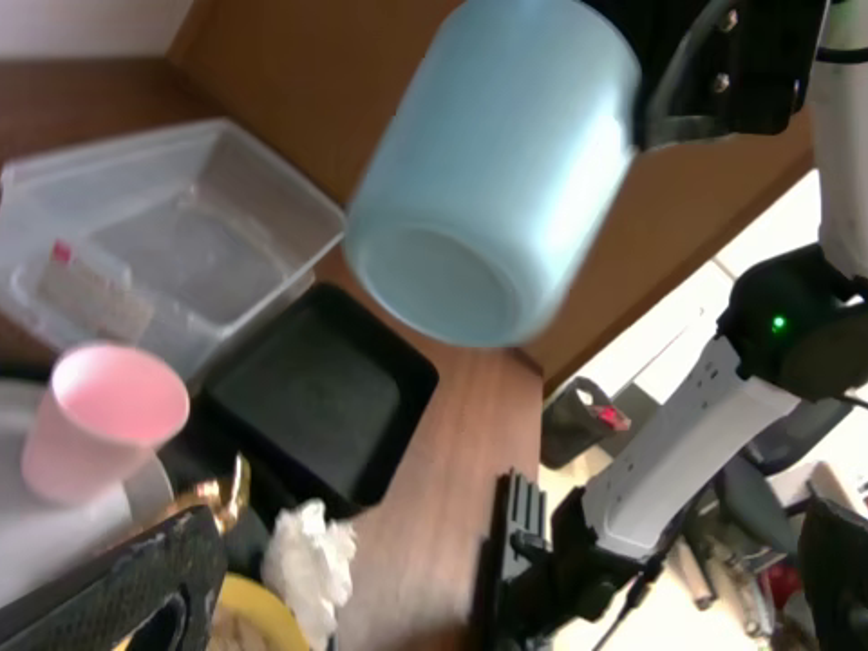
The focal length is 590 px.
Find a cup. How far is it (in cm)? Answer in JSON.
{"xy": [116, 400], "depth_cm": 36.1}
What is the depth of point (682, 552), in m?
3.02
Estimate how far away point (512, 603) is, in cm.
55.1
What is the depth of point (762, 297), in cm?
40.0
